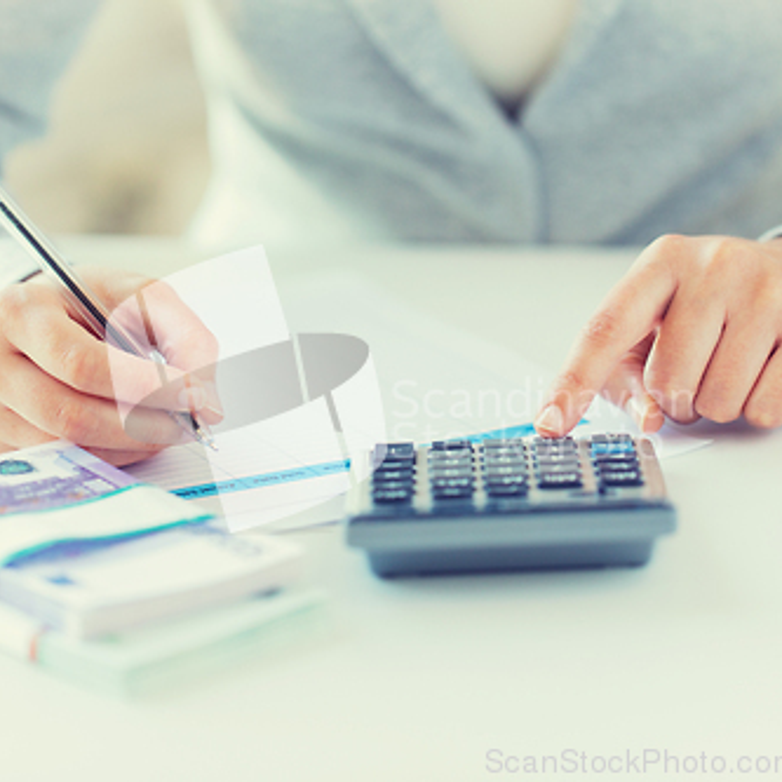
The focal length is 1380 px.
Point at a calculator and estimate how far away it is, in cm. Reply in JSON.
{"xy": [510, 506], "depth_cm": 43.3}
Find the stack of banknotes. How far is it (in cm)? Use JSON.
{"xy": [71, 567], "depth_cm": 41.1}
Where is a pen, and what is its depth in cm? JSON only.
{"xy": [69, 280], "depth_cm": 51.1}
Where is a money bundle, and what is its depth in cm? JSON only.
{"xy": [64, 651], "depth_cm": 39.5}
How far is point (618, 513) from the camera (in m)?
0.427
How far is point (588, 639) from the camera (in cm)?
41.5
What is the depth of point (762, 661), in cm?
40.5
